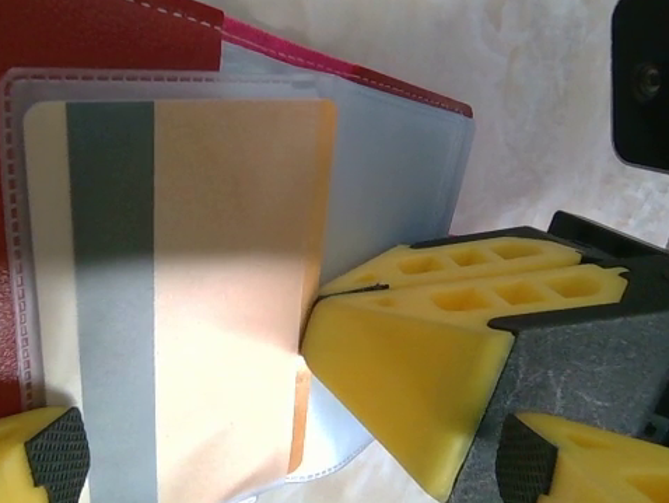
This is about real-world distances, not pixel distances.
How far is the spot at pixel column 238, row 414 located from the spot at pixel column 25, row 433? Round it.
Answer:
2 inches
Which object lies further away from the lens, the spot at pixel column 238, row 414 or the spot at pixel column 25, row 433?
Answer:
The spot at pixel column 238, row 414
How far from the camera would you say the spot at pixel column 490, row 359 is? Round it.
Answer:
4 inches
Could you figure out which of the spot at pixel column 28, row 454 and the spot at pixel column 364, row 21 is farther away?
Answer:
The spot at pixel column 364, row 21
Is the spot at pixel column 133, row 416 nearer than 5 inches to the camera or not? (Y/N)
Answer:
Y
